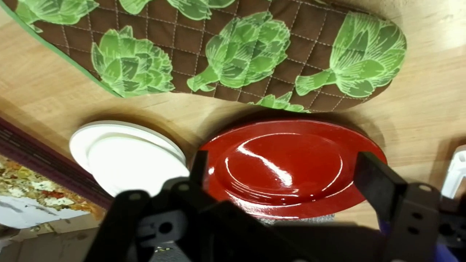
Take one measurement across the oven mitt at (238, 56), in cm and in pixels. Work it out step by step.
Physical size ~ 28.1 cm
Opposite edges: (61, 56), (404, 56)
Size in pixels = 404 - 61 = 343 px
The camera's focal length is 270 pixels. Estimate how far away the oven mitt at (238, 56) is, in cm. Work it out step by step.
Depth = focal length * physical size / size in pixels = 270 * 28.1 / 343 = 22.1 cm
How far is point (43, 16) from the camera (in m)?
0.202
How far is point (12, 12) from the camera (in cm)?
20.3
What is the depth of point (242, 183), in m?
0.412
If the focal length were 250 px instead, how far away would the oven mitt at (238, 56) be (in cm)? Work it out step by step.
Depth = focal length * physical size / size in pixels = 250 * 28.1 / 343 = 20.5 cm
